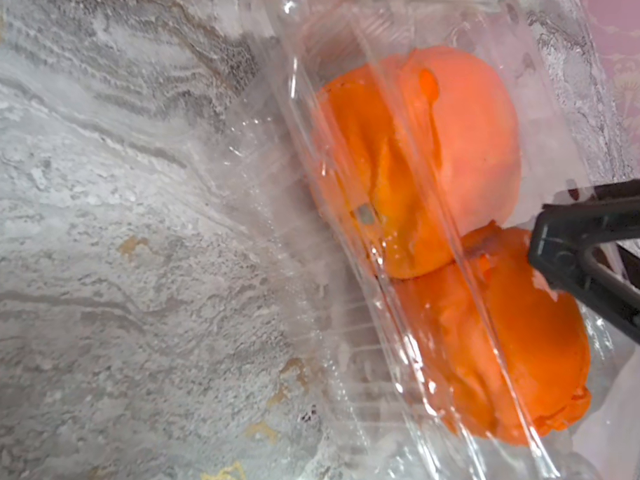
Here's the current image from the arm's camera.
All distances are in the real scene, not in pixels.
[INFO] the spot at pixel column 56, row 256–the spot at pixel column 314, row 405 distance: 96 millimetres.
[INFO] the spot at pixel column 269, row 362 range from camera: 163 millimetres.
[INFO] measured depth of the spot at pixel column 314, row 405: 170 millimetres.
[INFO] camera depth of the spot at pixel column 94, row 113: 148 millimetres.
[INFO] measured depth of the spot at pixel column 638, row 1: 467 millimetres.
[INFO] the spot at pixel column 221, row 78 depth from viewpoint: 179 millimetres.
